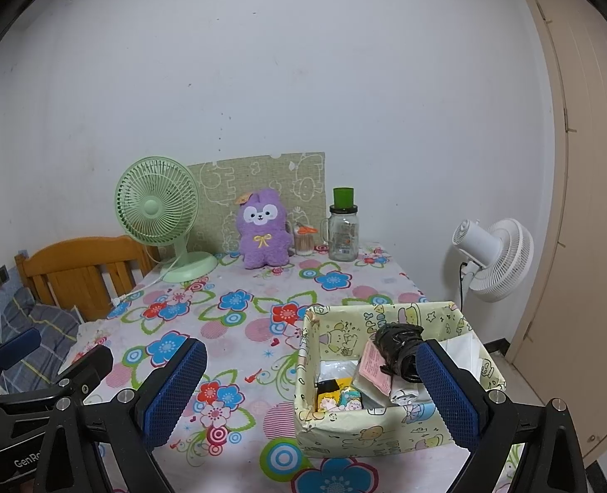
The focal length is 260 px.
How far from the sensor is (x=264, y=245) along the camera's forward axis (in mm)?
641

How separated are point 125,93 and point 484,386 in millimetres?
1068

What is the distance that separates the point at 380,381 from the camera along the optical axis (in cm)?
21.7

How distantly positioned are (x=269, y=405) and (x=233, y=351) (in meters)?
0.12

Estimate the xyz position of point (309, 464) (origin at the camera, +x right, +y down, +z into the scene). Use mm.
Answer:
(4, 221, 192)

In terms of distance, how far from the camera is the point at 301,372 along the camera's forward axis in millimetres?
207

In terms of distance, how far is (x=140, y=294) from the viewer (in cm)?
54.8

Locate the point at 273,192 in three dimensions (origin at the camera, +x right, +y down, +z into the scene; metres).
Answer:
(-0.084, -0.153, 0.716)

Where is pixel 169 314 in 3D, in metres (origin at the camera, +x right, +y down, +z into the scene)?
(-0.282, 0.135, 0.470)

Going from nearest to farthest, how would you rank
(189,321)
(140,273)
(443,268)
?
(189,321), (140,273), (443,268)

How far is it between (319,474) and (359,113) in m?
0.80

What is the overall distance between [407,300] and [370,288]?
0.279 ft

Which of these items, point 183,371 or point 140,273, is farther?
point 140,273

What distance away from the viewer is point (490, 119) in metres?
0.67

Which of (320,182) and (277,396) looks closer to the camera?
(277,396)

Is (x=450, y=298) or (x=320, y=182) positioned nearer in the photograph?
(x=320, y=182)

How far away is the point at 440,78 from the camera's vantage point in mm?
623

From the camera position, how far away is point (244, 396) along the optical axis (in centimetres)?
28.4

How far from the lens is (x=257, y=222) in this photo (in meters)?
0.65

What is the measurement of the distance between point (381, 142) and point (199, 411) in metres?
0.78

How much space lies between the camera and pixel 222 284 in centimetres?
58.7

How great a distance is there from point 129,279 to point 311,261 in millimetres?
650

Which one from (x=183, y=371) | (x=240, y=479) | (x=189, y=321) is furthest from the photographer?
(x=189, y=321)
